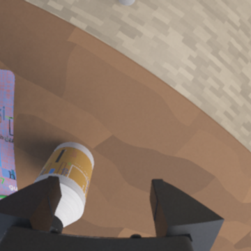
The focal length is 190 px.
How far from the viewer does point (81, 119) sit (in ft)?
0.778

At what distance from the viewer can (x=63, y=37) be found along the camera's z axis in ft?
0.663

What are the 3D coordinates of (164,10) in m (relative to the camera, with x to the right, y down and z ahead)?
(0.215, -0.613, 0.881)

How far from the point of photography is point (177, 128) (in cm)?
24.5

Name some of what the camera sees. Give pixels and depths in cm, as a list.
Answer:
- bottle [71, 180]: 17.7 cm

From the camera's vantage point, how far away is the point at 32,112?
0.760 feet

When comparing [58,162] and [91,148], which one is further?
[91,148]

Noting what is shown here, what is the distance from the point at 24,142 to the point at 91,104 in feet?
0.378

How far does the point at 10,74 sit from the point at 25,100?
0.136ft

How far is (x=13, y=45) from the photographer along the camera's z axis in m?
0.200

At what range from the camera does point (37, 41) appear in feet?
0.662

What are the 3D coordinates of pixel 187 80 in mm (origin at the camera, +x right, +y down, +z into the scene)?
(347, -251, 1013)

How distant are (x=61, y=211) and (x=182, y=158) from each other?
17.8 centimetres

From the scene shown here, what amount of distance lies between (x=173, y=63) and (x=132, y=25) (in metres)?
0.299

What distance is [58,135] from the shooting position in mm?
244

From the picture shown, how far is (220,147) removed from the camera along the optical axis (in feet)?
0.845
